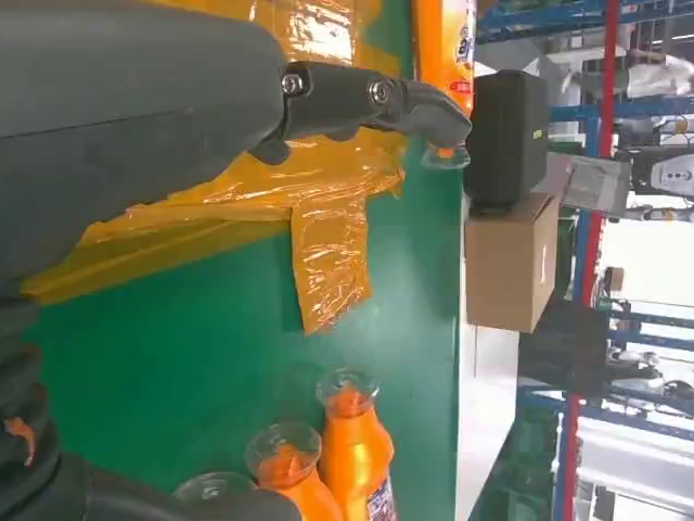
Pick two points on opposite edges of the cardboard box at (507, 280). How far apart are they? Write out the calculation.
Physical size ≈ 21.2 cm
Edges: (505, 329), (512, 210)
Apparent size = sqrt((512 - 505)^2 + (329 - 210)^2) = 119 px
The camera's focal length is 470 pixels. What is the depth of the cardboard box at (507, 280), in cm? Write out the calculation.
Distance from the camera = focal length * physical size / apparent size = 470 * 21.2 / 119 = 83.7 cm
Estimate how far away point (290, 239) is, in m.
0.407
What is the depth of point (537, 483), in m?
2.469
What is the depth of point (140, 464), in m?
0.292
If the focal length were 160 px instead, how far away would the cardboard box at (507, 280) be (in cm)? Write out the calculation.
Distance from the camera = focal length * physical size / apparent size = 160 * 21.2 / 119 = 28.5 cm
